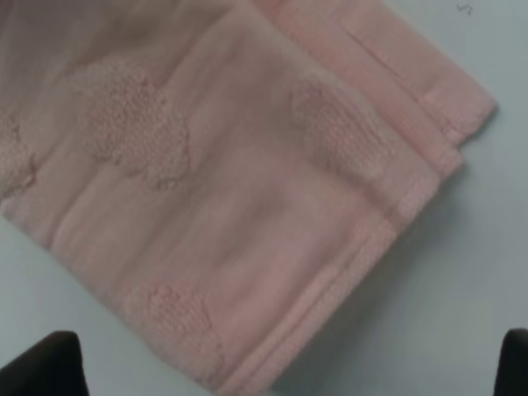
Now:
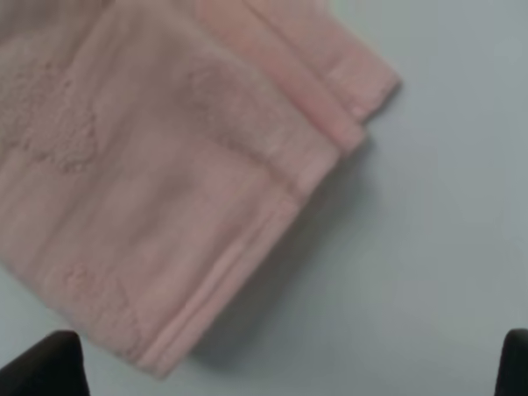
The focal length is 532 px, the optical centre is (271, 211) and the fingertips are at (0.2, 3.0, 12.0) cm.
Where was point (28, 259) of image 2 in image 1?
[110, 277]
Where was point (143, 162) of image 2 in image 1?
[236, 182]
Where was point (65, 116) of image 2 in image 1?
[159, 133]
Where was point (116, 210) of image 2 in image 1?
[205, 229]
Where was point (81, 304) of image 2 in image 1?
[164, 325]
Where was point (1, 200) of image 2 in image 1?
[86, 215]
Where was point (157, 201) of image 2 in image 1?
[248, 221]
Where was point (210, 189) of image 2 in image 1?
[304, 212]
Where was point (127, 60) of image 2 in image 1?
[226, 79]
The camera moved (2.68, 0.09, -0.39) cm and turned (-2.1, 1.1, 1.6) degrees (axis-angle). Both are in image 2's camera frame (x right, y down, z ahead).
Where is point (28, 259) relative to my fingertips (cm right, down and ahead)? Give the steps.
Match in image 1: (110, 277)
Lens distortion: small
Corrected for the turn = (110, 277) rotated by (2.1, -1.1, -1.6) degrees = (101, 262)
Shift in x = 101 - 28 = 73 px
Pixels from centre = 101 - 271 = -170 px
Depth = (focal length * move right - pixels from centre * move ahead) / shift = (532 * 2.68 - (-170) * (-0.39)) / 73 = (1425.76 - 66.3) / 73 = 1359.46 / 73 = 18.6 cm
Right of the camera = (x - centre x) * depth / focal length = (28 - 271) * 18.6 / 532 = -8.5 cm
Down from the camera = (y - centre y) * depth / focal length = (259 - 211) * 18.6 / 532 = 1.7 cm
From the fingertips = (right, down, depth) - fingertips = (-8.5, 1.7, 18.6) - (0.2, 3.0, 12.0) = (-8.7, -1.3, 6.6) cm
Would closing now pinch that exact spot? no
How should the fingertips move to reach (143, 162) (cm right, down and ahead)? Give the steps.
Match in image 1: (236, 182)
Lens distortion: small
Corrected for the turn = (236, 182) rotated by (2.1, -1.1, -1.6) degrees = (225, 163)
Shift in x = 225 - 143 = 82 px
Pixels from centre = 225 - 271 = -46 px
Depth = (focal length * move right - pixels from centre * move ahead) / shift = (532 * 2.68 - (-46) * (-0.39)) / 82 = (1425.76 - 17.94) / 82 = 1407.82 / 82 = 17.2 cm
Right of the camera = (x - centre x) * depth / focal length = (143 - 271) * 17.2 / 532 = -4.1 cm
Down from the camera = (y - centre y) * depth / focal length = (162 - 211) * 17.2 / 532 = -1.6 cm
From the fingertips = (right, down, depth) - fingertips = (-4.1, -1.6, 17.2) - (0.2, 3.0, 12.0) = (-4.3, -4.6, 5.2) cm
Would closing now pinch that exact spot? no
